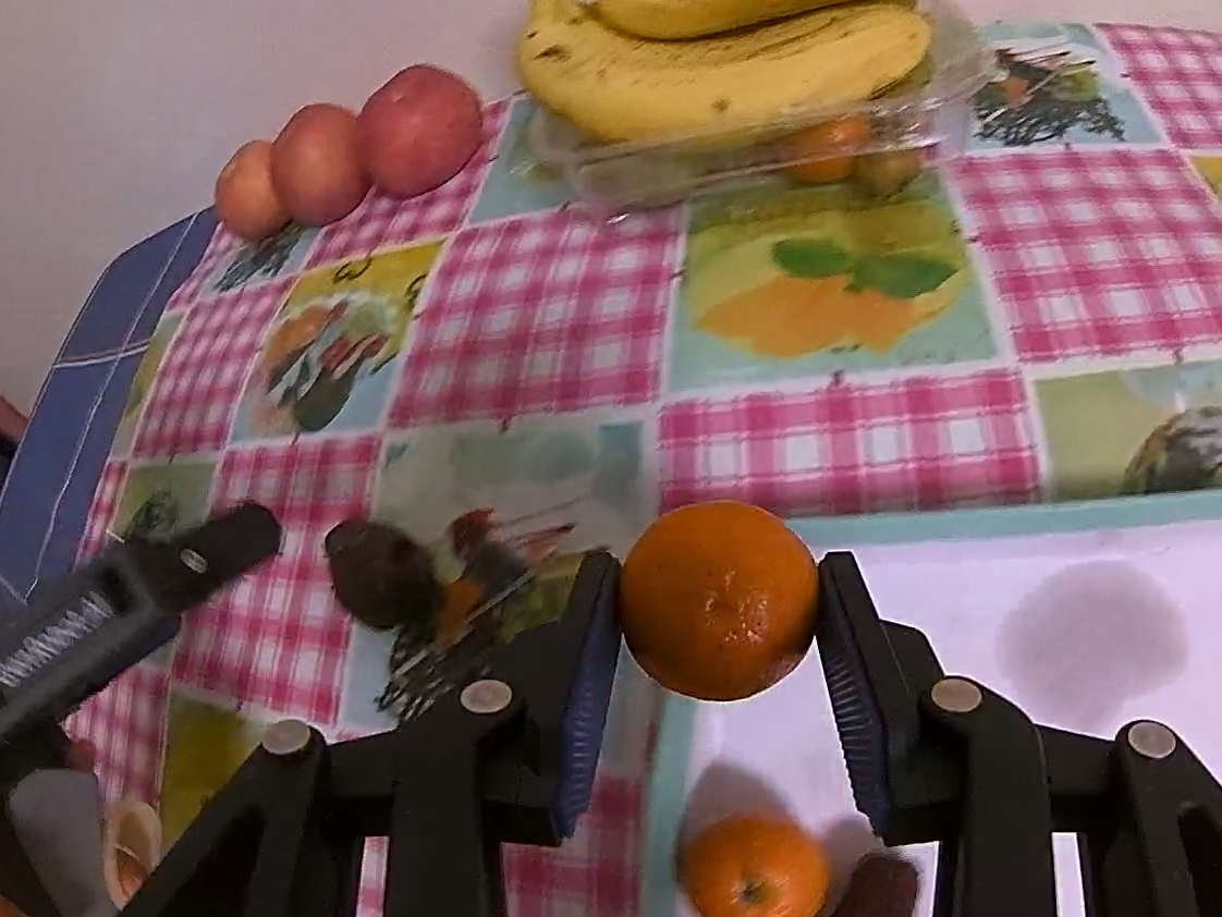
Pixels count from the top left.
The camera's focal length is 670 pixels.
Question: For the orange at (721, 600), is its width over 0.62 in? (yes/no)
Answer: Yes.

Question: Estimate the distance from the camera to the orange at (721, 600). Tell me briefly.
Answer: It's 4.0 in away.

